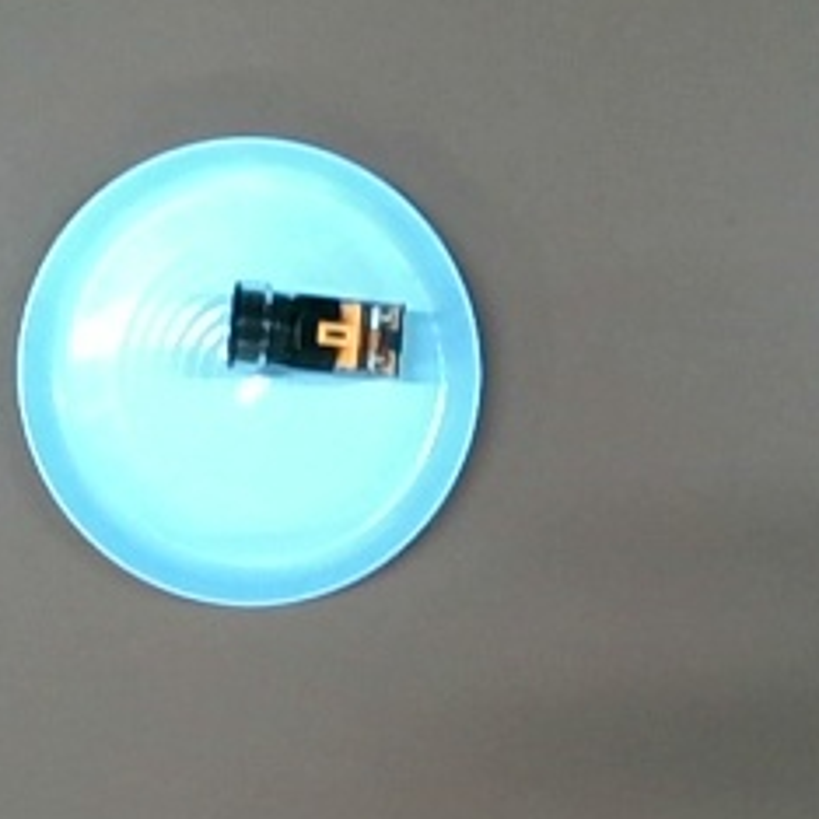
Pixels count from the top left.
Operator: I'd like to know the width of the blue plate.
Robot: 7.3 inches
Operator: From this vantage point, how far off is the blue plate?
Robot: 22.0 inches
